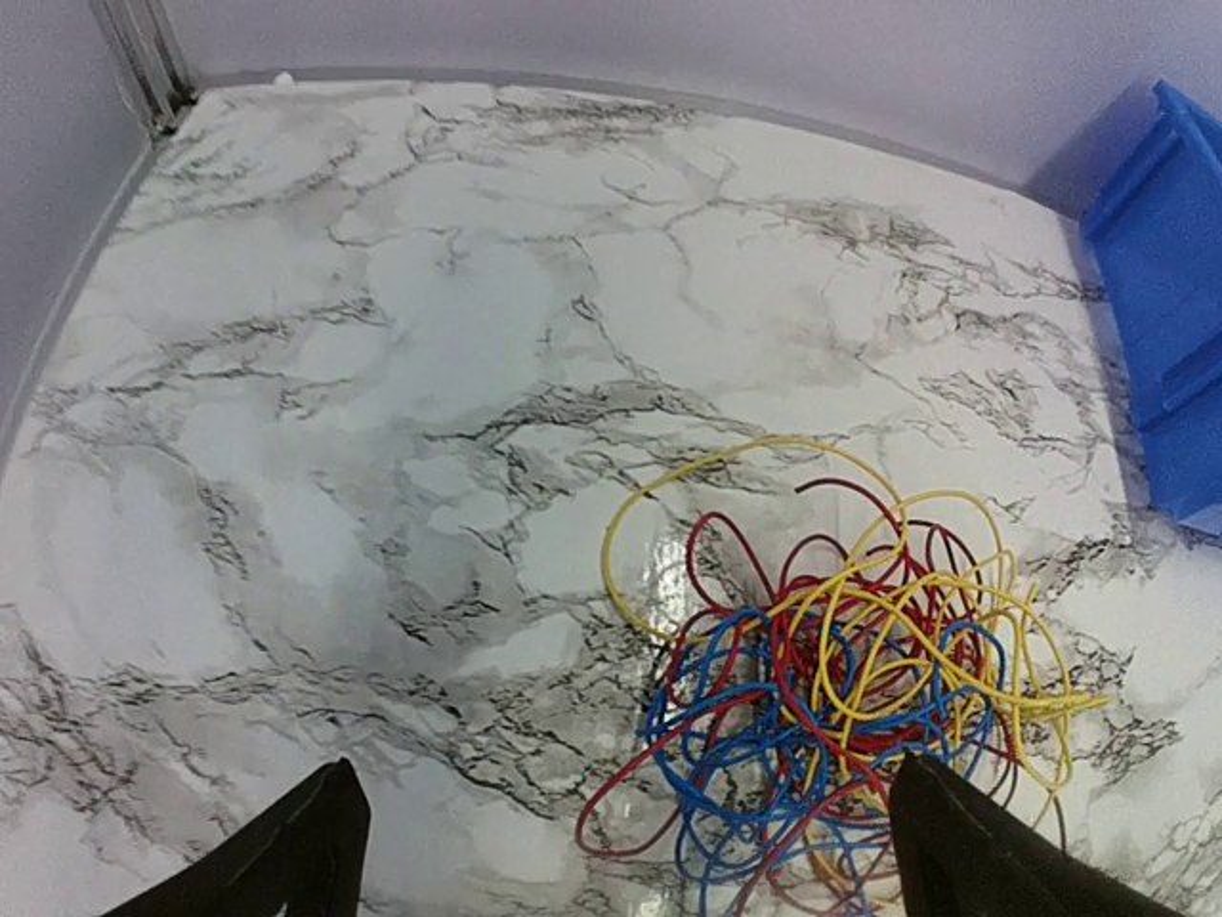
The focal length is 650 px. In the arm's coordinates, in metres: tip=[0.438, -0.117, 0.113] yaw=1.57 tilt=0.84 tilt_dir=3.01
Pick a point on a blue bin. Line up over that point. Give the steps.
Blue bin: at (1152, 228)
Spot straight below the gripper: (587, 768)
Error right in the picture ≈ 0.302 m
Error up in the picture ≈ 0.231 m
Picture right, in the arm's axes = (cos(yaw), sin(yaw)) = (cos(1.57), sin(1.57)) = (0.001, 1.000)
Picture up, in the arm's axes = (-sin(yaw), cos(yaw)) = (-1.000, 0.001)
Move = error right × picture right + error up × picture up = 0.302 × (0.001, 1.000) + 0.231 × (-1.000, 0.001) = (-0.231, 0.302) m
Goal = tip + move = (0.438, -0.117) + (-0.231, 0.302) = (0.207, 0.185) m
Length of the move = √((-0.231)² + 0.302²) = 0.380 m
Lined up before moving (within 0.02 m)? 0.380 ≥ 0.02, so no
